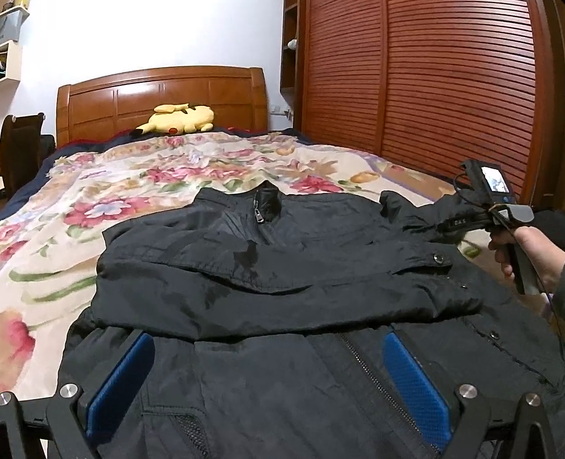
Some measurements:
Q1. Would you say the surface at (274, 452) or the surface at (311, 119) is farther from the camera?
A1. The surface at (311, 119), I'd say.

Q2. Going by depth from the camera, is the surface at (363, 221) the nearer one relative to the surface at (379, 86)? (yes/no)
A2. Yes

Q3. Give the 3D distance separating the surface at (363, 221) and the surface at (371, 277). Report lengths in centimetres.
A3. Best guess: 18.1 cm.

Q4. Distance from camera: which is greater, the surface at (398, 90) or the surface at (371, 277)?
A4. The surface at (398, 90), I'd say.

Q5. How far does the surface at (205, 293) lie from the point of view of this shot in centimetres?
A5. Depth: 24.1 cm.

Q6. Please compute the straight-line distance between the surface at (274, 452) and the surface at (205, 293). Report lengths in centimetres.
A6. Estimated: 15.5 cm.

